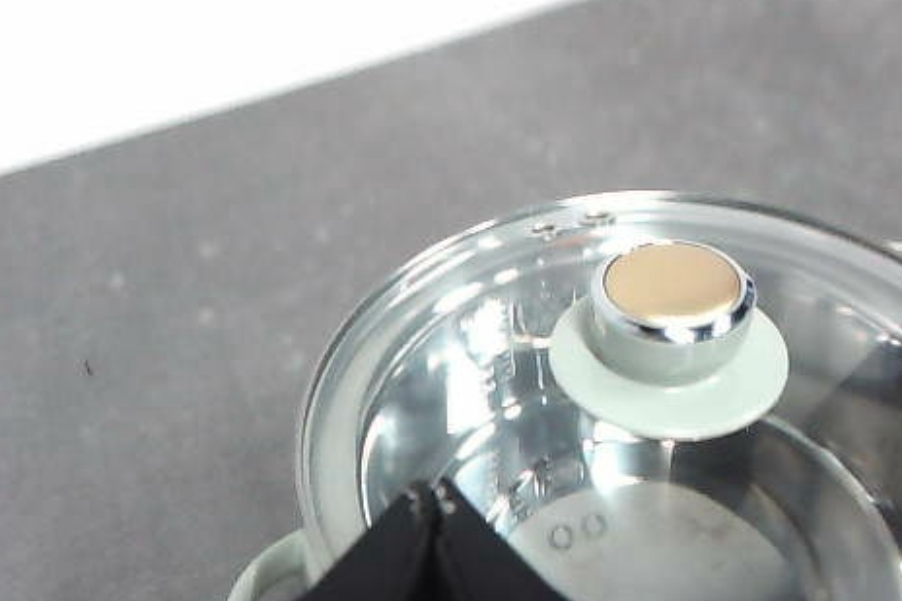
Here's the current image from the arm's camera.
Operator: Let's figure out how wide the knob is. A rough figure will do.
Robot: I'd estimate 6 centimetres.
